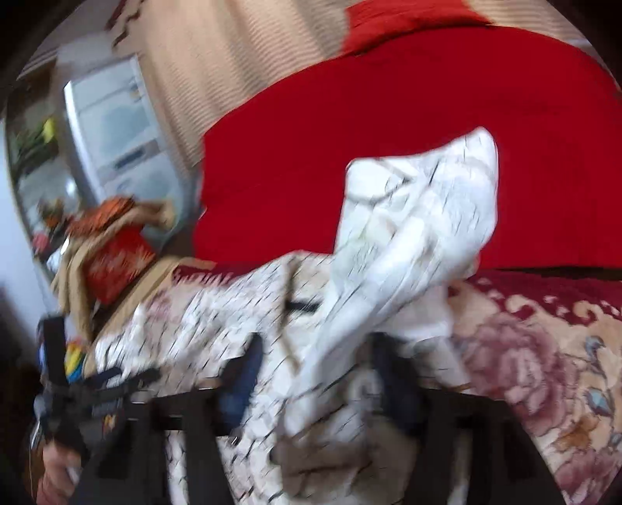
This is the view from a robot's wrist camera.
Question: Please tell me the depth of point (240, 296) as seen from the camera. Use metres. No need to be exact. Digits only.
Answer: 0.34

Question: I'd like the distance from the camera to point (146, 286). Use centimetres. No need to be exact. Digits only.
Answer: 71

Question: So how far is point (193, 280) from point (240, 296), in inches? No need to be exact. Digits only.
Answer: 15

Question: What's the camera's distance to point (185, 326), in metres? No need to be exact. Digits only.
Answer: 0.36

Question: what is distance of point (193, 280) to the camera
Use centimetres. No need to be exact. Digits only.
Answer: 64

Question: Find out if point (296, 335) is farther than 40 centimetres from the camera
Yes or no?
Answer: No

